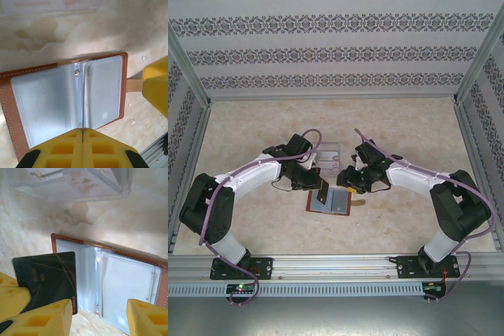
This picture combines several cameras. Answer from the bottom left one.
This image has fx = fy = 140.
1. Which way is the dark card at x=46, y=276 from the fingertips, left or right, and how far?
Left: 5.0 cm.
2. How far does the dark card at x=46, y=276 lie from the point of view of this shot?
13.2 cm.
